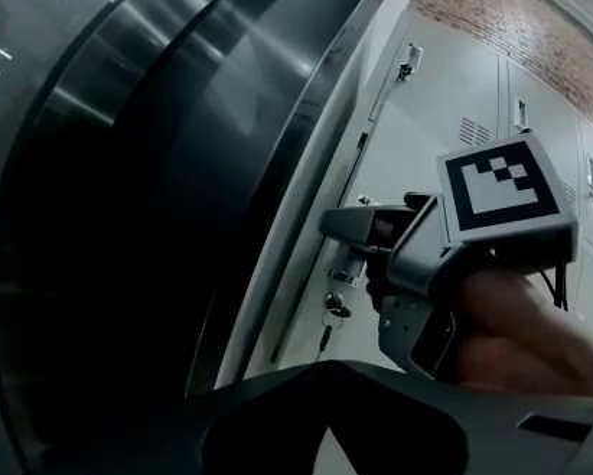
Camera distance of the spot at pixel (413, 106)? -> Roughly 349 mm
Camera distance of the spot at pixel (354, 142)? -> Roughly 354 mm
Camera distance of the spot at pixel (446, 262)? -> Roughly 95 mm
Camera distance of the spot at pixel (427, 78)? -> Roughly 355 mm
